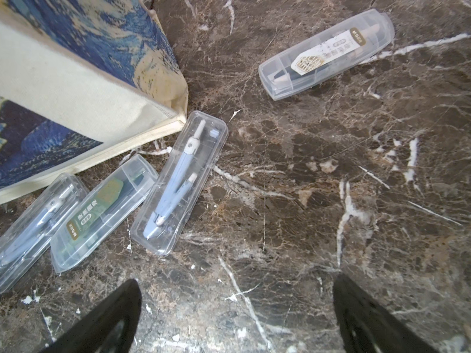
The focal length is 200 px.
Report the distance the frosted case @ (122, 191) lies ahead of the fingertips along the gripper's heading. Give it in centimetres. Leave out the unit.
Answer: 11.4
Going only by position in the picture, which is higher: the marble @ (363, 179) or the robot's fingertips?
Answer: the marble @ (363, 179)
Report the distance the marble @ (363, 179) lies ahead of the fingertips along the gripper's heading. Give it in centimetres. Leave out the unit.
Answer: 9.9
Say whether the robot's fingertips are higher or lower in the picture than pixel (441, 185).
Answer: lower
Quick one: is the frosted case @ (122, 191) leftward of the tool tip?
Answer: yes
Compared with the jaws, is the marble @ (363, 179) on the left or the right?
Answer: right
